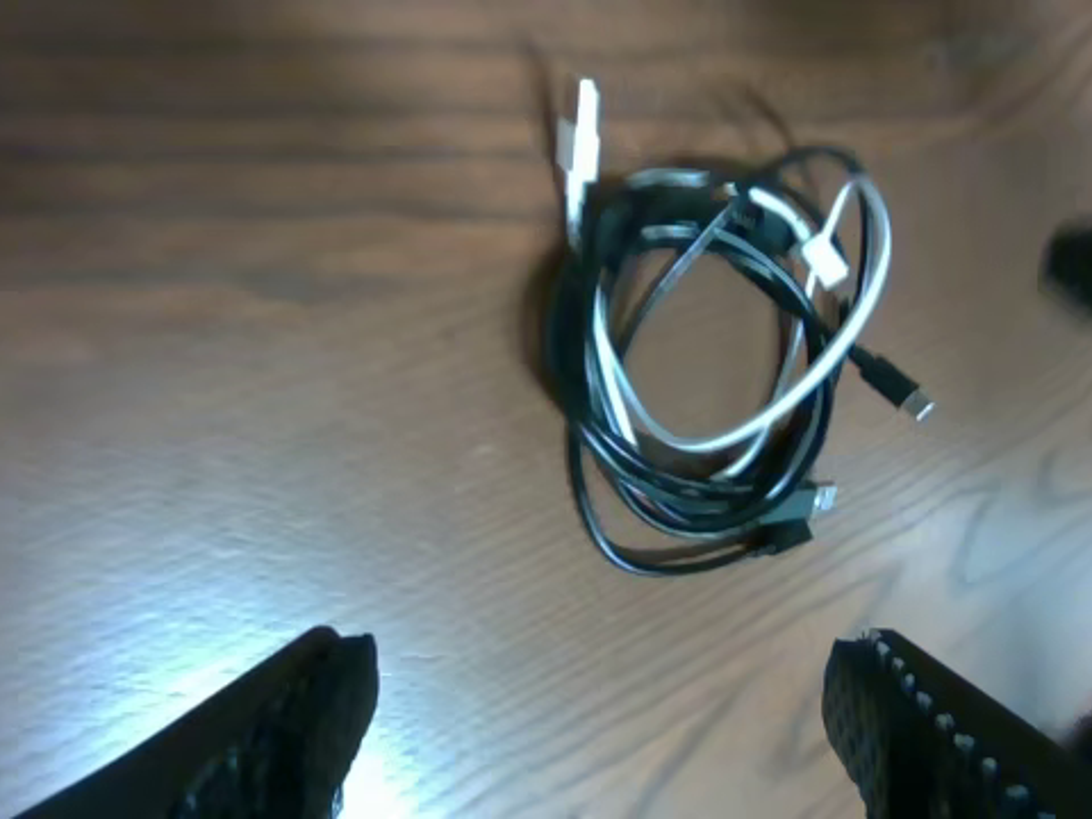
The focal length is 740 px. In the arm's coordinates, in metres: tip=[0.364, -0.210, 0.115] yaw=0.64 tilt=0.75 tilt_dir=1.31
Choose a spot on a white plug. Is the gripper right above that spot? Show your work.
White plug: at (578, 135)
Spot straight below the gripper: (323, 527)
Error right in the picture ≈ 0.073 m
Error up in the picture ≈ 0.116 m
Picture right, in the arm's axes = (cos(yaw), sin(yaw)) = (cos(0.64), sin(0.64)) = (0.802, 0.597)
Picture up, in the arm's axes = (-sin(yaw), cos(yaw)) = (-0.597, 0.802)
Move = error right × picture right + error up × picture up = 0.073 × (0.802, 0.597) + 0.116 × (-0.597, 0.802) = (-0.011, 0.137) m
Goal = tip + move = (0.364, -0.210) + (-0.011, 0.137) = (0.353, -0.073) m
Distance to move = √((-0.011)² + 0.137²) = 0.137 m
Lined up (within 0.02 m)? 0.137 ≥ 0.02, so no
